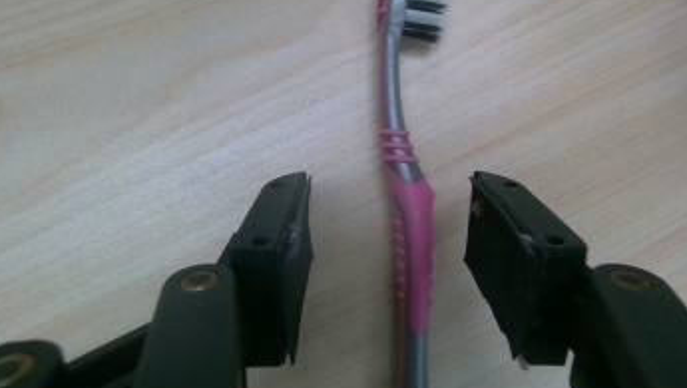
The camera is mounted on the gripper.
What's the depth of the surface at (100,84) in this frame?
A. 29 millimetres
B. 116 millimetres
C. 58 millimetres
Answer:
B
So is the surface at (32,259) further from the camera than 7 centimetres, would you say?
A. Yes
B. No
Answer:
A
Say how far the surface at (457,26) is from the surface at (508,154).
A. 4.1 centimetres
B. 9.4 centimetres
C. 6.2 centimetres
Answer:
A
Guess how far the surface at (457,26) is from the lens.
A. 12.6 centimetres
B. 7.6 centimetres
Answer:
A
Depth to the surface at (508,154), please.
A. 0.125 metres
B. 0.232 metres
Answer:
A
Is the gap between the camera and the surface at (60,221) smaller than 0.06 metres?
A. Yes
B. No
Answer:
B
